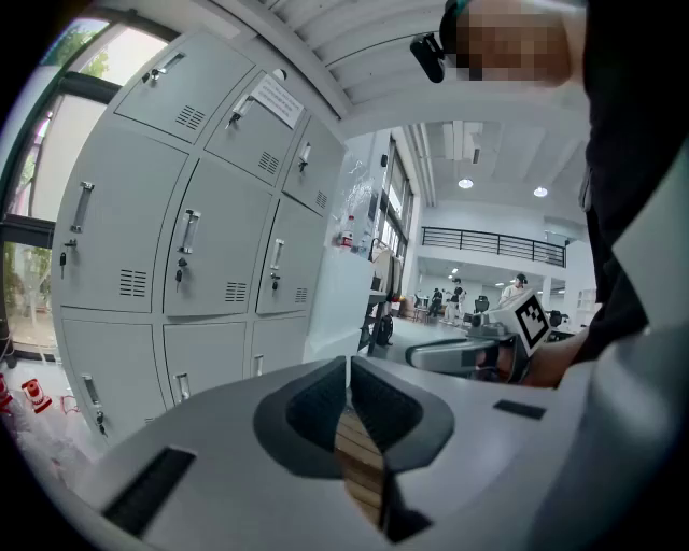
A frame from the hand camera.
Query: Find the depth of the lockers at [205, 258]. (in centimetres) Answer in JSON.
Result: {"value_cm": 35.6}
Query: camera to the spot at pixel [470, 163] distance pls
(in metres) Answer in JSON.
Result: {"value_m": 3.718}
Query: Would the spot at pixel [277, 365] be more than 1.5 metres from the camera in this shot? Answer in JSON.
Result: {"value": false}
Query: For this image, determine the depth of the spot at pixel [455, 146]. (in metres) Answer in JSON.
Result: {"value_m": 3.478}
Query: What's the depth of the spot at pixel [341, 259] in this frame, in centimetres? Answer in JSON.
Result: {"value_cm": 81.6}
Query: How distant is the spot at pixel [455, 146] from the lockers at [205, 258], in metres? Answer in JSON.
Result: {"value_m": 6.094}
